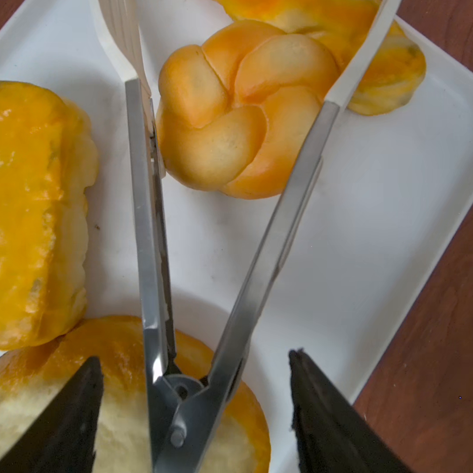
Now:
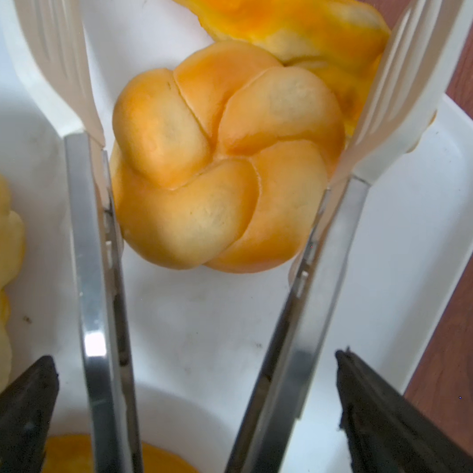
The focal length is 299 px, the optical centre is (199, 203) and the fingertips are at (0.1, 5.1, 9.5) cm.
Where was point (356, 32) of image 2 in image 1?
[347, 4]
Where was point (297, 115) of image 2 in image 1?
[293, 66]
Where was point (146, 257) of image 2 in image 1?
[181, 180]
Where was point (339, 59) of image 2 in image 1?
[334, 27]
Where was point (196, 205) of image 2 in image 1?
[216, 135]
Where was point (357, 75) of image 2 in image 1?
[350, 38]
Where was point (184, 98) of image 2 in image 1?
[208, 61]
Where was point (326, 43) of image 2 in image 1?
[322, 15]
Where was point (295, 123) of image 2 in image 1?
[292, 72]
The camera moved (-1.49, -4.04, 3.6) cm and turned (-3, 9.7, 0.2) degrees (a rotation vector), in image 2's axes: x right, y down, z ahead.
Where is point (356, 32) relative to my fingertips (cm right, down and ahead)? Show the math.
Same point in image 1: (347, 4)
Lens distortion: small
Without the rotation = (347, 4) rotated by (3, -9.7, -0.2) degrees = (292, -6)
Shift in x = 292 − 356 = -64 px
Pixels from centre = 292 − 199 = 93 px
Depth = (focal length × move right − pixels from centre × move ahead) ÷ shift = (299 × (-1.49) − 93 × 3.6) ÷ (-64) = (-445.51 − 334.8) ÷ (-64) = -780.31 ÷ (-64) = 12.2 cm
Right of the camera ≈ 6.5 cm
Down from the camera ≈ -6.5 cm
From the fingertips = (right, down, depth) − fingertips = (6.5, -6.5, 12.2) − (0.1, 5.1, 9.5) = (6.4, -11.6, 2.7) cm
Is that point where the fingertips would close? no
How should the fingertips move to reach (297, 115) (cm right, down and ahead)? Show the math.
Same point in image 1: (293, 66)
Lens distortion: small, but non-square pixels can throw off triangulation
Estimated depth ≈ 11.1 cm
Right of the camera ≈ 3.7 cm
Down from the camera ≈ -3.0 cm
From the fingertips = (right, down, depth) − fingertips = (3.7, -3.0, 11.1) − (0.1, 5.1, 9.5) = (3.6, -8.1, 1.6) cm
Is that point where the fingertips would close? no
